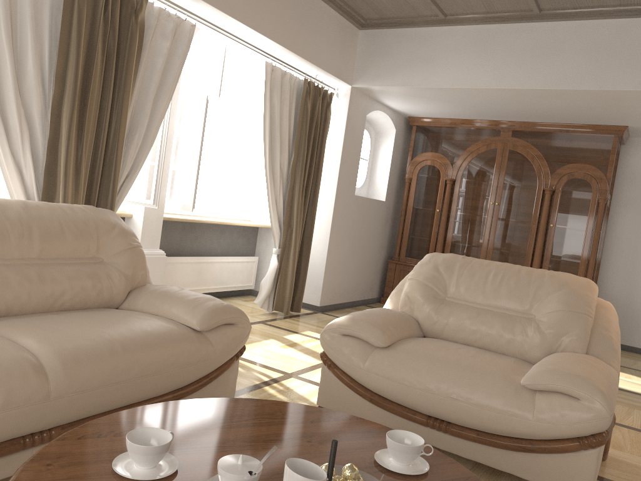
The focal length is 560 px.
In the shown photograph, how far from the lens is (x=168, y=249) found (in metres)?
4.99

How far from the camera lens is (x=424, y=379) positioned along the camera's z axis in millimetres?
2436

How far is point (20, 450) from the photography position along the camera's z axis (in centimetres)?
174

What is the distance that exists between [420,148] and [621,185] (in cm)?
224

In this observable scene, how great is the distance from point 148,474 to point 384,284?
586 cm

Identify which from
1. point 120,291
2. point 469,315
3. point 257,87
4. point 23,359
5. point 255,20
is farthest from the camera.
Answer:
point 257,87

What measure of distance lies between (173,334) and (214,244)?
326 cm

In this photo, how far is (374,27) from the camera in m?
5.38

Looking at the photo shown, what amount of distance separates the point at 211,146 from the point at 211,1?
184cm

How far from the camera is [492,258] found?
6.22 metres

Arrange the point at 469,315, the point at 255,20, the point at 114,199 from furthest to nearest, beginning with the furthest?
1. the point at 255,20
2. the point at 114,199
3. the point at 469,315

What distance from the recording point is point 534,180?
6010mm

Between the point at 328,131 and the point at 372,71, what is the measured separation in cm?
73

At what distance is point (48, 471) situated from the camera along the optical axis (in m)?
1.22

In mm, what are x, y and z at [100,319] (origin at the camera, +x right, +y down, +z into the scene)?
(-889, 317, 2243)

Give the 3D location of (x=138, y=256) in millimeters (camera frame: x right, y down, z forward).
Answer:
(-896, 79, 2735)

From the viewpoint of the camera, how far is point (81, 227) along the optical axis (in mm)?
2547

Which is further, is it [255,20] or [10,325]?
[255,20]

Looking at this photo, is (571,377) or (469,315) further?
(469,315)

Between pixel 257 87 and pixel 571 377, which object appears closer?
pixel 571 377

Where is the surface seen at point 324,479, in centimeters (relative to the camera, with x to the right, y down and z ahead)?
(1, 46, 106)

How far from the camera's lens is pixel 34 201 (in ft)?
8.27

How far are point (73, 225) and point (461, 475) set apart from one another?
1.94 meters
